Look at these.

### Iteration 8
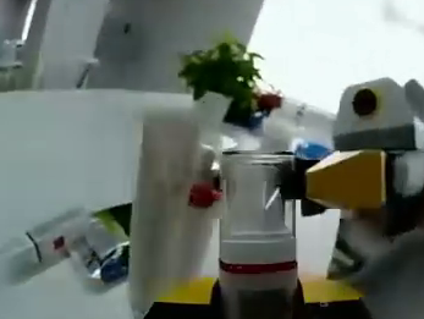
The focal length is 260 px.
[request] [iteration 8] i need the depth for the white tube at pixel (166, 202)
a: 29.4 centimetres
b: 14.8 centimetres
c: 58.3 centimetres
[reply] b

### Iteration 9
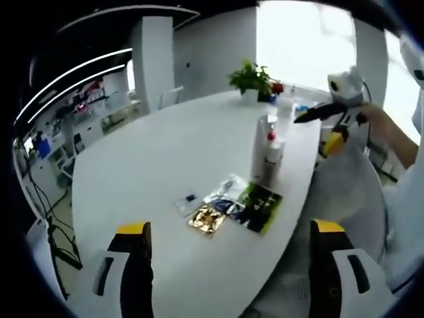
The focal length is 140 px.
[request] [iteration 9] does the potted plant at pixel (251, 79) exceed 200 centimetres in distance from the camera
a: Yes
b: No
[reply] b
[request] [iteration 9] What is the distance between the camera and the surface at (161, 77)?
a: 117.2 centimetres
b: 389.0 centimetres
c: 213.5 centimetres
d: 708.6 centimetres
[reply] c
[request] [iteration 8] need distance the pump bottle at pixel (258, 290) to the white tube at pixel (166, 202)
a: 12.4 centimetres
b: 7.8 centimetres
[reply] b
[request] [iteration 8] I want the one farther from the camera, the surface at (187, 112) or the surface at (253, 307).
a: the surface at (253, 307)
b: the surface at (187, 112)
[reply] b
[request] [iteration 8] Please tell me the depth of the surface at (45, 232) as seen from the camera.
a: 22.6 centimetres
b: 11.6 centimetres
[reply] a
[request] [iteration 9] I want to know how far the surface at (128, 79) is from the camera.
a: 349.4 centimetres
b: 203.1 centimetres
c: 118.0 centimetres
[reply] a
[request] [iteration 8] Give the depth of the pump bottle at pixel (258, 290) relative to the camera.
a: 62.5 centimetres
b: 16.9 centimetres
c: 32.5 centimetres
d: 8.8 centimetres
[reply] d
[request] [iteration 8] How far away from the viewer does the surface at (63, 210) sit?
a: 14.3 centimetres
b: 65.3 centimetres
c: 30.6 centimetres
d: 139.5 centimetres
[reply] c
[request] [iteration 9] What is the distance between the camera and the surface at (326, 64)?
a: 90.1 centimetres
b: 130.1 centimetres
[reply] b
